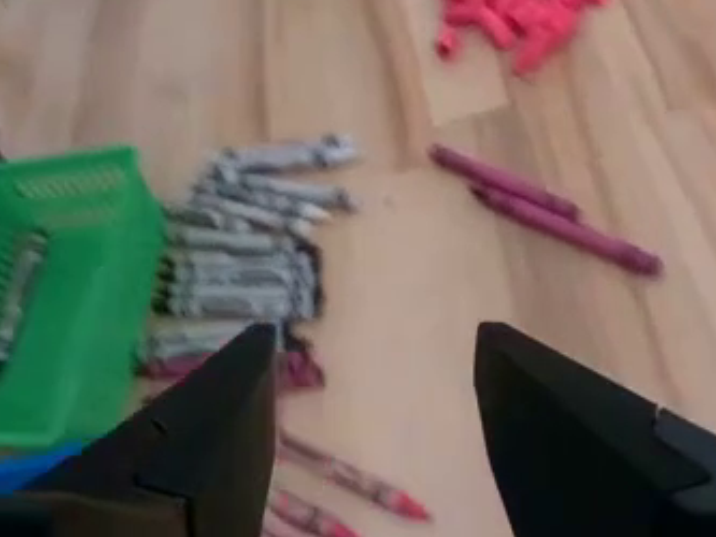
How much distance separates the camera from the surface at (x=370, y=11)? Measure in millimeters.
Approximately 428 mm
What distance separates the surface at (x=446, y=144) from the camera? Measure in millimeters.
Approximately 364 mm
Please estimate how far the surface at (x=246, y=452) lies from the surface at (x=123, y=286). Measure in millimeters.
Approximately 267 mm
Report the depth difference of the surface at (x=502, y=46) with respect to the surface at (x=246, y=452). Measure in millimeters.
Approximately 303 mm
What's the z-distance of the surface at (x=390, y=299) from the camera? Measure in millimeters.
Approximately 330 mm
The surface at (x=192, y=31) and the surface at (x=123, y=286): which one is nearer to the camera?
The surface at (x=123, y=286)
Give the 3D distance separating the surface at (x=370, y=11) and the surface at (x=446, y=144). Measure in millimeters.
Approximately 121 mm
